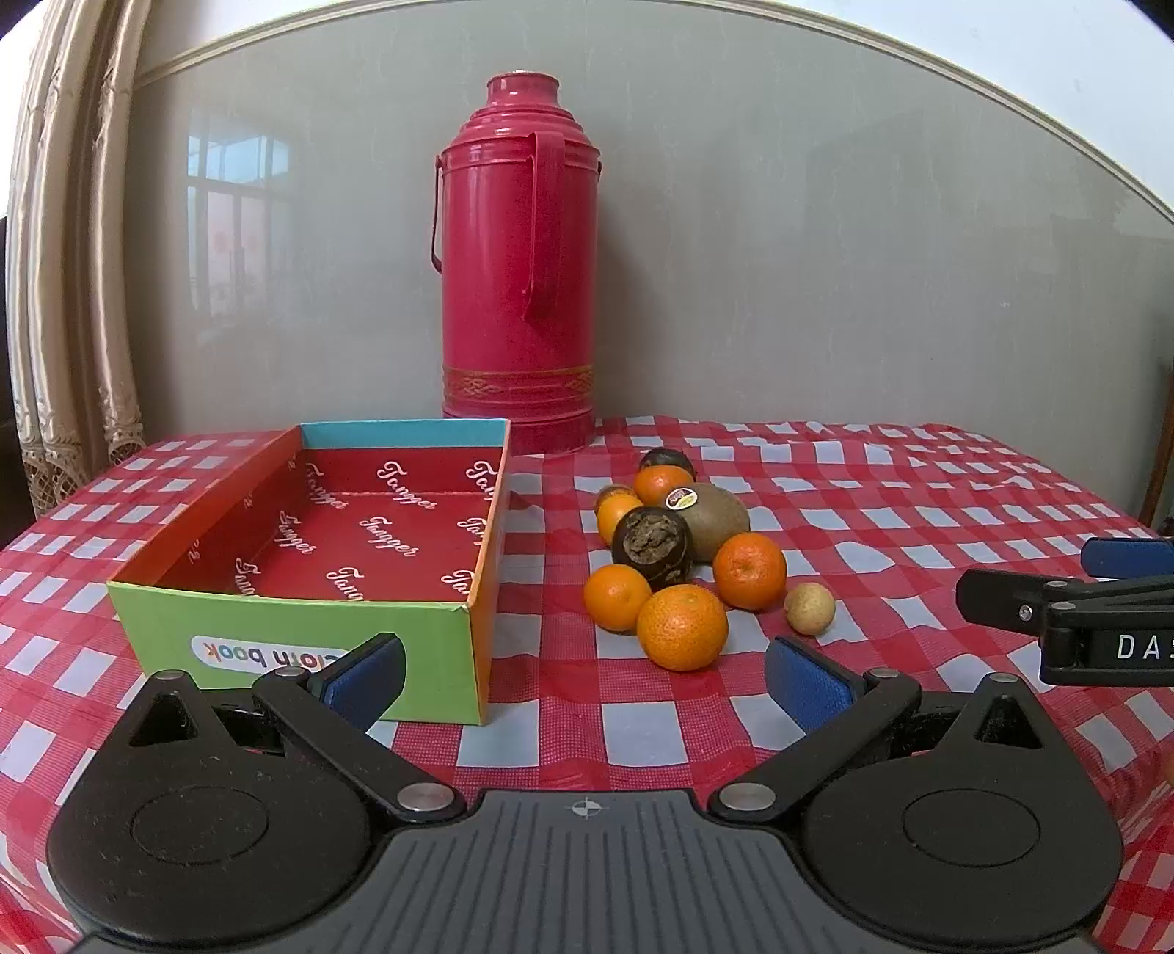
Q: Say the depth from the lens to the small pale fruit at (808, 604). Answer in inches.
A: About 9.7 in.
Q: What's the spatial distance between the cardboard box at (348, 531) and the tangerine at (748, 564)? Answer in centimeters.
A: About 25.0 cm.
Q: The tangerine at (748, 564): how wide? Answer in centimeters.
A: About 3.8 cm.
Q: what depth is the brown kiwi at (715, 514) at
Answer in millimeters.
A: About 303 mm.
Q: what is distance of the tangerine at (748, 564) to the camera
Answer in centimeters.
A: About 26.5 cm.
